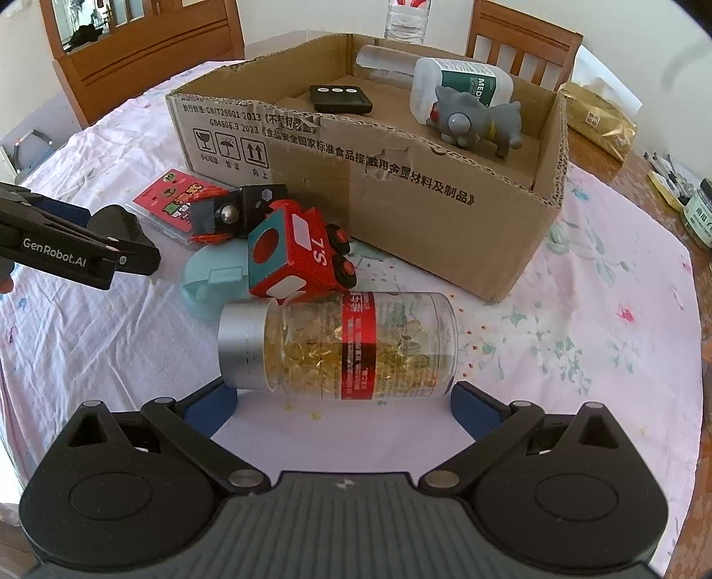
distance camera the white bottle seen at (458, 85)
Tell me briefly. Approximately 22.0 centimeters.
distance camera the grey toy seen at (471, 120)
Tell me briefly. Approximately 20.4 centimeters.
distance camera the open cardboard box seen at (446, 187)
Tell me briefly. Approximately 13.3 centimeters.
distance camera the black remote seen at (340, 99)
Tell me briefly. Approximately 25.8 centimeters.
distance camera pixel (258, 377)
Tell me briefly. Approximately 11.1 centimeters.
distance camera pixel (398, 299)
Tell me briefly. Approximately 11.9 centimeters.
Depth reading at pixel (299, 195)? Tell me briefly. 18.8 centimeters from the camera.
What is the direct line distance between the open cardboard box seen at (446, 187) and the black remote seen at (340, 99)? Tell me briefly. Around 19.0 centimeters.
